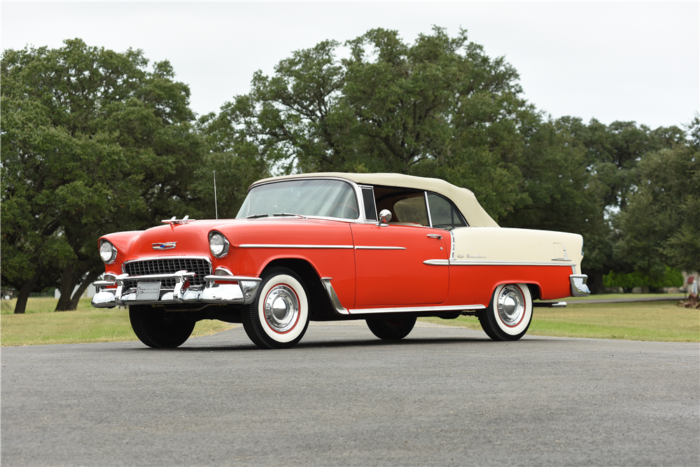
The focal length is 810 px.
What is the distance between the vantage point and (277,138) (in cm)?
3662

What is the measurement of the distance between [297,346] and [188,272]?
1.67 metres

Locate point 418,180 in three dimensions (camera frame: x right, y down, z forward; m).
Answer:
(0.89, -0.69, 10.51)

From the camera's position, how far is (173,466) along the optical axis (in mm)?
3576

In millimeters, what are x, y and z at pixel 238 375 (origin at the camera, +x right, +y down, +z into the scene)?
(-847, 1078, 6168)

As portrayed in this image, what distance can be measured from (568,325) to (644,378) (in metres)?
13.4

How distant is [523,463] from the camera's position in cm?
370

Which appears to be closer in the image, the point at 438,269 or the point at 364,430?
the point at 364,430

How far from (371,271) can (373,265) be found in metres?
0.07

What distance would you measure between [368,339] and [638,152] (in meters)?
63.3

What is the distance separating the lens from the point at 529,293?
11023mm

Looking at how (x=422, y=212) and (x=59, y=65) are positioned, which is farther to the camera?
(x=59, y=65)

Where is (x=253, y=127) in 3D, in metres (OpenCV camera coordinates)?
(-4.38, -4.78, 36.75)

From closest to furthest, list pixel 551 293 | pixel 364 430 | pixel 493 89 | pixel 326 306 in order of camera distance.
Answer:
pixel 364 430 < pixel 326 306 < pixel 551 293 < pixel 493 89

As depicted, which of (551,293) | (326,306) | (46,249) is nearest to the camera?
(326,306)

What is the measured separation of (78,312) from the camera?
101 feet

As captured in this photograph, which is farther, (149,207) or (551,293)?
(149,207)

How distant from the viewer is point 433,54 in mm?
38062

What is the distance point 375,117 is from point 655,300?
2766 cm

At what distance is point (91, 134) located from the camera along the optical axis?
3697 centimetres

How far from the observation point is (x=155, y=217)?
40344 millimetres

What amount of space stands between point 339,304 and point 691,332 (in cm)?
1257

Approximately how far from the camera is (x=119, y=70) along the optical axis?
39250mm
